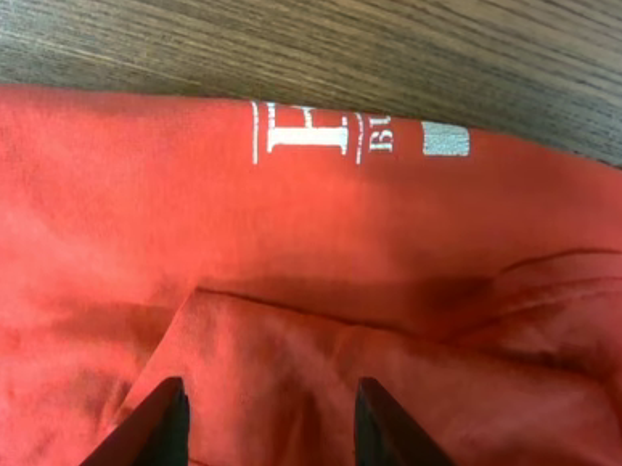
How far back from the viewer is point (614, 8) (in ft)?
0.528

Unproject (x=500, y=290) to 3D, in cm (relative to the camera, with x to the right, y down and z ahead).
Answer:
(6.1, 1.8, 17.3)

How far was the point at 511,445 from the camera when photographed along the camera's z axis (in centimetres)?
17.0

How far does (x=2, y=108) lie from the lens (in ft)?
0.400

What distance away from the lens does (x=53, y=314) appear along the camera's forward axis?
5.79 inches

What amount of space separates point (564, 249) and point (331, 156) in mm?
83

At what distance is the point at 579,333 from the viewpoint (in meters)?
0.175

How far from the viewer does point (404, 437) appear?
7.2 cm

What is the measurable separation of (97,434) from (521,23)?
17.6 centimetres

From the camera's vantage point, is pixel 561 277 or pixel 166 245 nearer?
pixel 166 245

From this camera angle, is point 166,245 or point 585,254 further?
point 585,254

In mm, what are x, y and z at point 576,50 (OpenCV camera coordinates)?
(81, -56, 163)

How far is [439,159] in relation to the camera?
6.14 inches

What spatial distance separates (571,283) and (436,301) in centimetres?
4.3

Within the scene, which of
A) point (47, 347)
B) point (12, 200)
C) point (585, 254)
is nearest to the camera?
point (12, 200)

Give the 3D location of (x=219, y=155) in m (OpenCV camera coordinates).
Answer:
(-0.025, -0.021, 0.141)

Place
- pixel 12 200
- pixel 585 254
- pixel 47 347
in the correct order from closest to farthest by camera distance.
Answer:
pixel 12 200, pixel 47 347, pixel 585 254

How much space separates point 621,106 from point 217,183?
0.432 feet

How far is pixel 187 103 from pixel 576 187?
4.77 inches

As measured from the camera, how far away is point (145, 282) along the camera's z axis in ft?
0.490

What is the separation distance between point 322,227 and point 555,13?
94 mm

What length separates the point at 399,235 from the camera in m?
0.162
